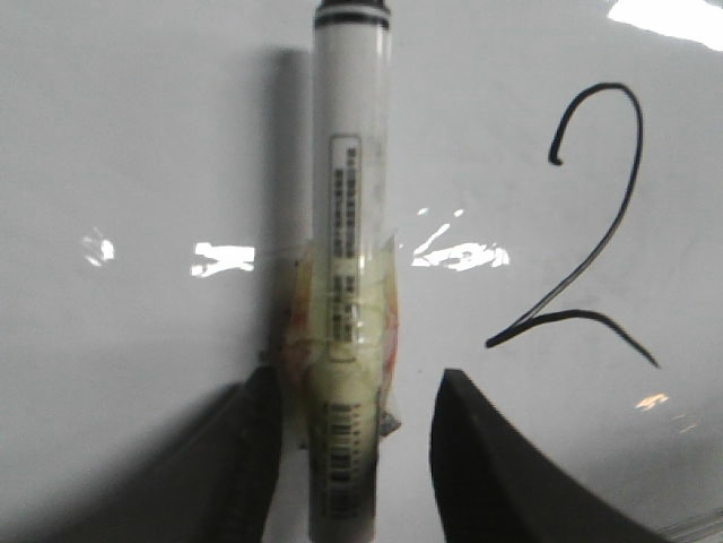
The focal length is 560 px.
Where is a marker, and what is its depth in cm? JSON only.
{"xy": [347, 316], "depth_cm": 10.7}
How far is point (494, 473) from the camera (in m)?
0.077
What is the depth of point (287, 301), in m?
0.129
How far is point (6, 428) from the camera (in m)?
0.106
